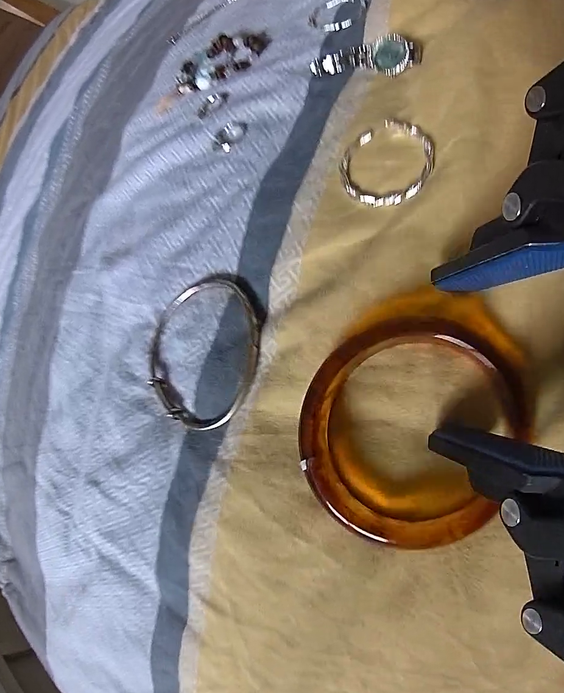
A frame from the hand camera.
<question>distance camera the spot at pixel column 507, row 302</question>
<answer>About 103 millimeters.</answer>
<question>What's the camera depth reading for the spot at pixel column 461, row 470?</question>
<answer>About 104 millimeters.</answer>
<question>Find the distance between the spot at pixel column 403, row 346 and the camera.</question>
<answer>About 119 millimeters.</answer>
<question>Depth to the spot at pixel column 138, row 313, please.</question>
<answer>About 205 millimeters.</answer>
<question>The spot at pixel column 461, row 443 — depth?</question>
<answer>About 87 millimeters.</answer>
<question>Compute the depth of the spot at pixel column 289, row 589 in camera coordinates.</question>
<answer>About 125 millimeters.</answer>
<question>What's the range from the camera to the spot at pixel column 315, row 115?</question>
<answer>About 159 millimeters.</answer>
